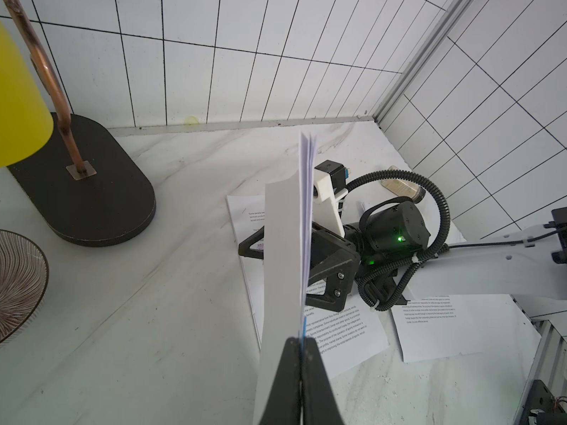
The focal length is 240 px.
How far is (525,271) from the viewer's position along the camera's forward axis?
23.7 cm

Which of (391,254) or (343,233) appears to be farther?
(391,254)

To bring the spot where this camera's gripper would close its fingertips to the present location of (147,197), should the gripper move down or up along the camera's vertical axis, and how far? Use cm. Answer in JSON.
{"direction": "up", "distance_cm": 7.0}

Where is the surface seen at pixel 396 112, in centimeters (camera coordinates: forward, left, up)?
(77.7, -38.1, 31.2)

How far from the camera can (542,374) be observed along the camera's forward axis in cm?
46.4

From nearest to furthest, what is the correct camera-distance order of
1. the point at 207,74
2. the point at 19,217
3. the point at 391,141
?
the point at 19,217, the point at 207,74, the point at 391,141

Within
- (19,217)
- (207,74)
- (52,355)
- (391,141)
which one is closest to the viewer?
(52,355)

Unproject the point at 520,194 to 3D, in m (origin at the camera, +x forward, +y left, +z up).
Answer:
(0.556, -0.586, 0.041)

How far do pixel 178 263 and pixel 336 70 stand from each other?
20.76 inches

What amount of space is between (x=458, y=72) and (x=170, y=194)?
0.76 m

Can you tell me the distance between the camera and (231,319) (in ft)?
1.07

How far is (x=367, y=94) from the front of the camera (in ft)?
2.33

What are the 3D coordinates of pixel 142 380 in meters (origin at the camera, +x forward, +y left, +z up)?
(0.266, 0.151, -0.170)

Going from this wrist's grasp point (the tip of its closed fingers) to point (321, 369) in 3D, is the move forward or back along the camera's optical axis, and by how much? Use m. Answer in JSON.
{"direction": "back", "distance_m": 0.019}

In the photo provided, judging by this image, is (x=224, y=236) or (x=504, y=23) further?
(x=504, y=23)

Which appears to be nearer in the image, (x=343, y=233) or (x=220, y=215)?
(x=343, y=233)

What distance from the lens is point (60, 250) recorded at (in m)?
0.30

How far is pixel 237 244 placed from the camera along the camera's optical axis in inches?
15.09

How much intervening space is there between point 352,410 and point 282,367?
1.088ft

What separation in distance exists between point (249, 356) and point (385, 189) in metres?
0.48

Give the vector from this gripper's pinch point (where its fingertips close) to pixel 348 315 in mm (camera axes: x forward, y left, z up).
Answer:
(295, -103, -109)

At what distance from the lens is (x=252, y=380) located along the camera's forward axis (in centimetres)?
29.8

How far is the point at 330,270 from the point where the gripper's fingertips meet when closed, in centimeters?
15.7

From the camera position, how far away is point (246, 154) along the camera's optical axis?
0.49 m

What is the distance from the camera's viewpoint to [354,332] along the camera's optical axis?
37.8 cm

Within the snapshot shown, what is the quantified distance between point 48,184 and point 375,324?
1.652 ft

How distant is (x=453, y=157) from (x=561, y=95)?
231 mm
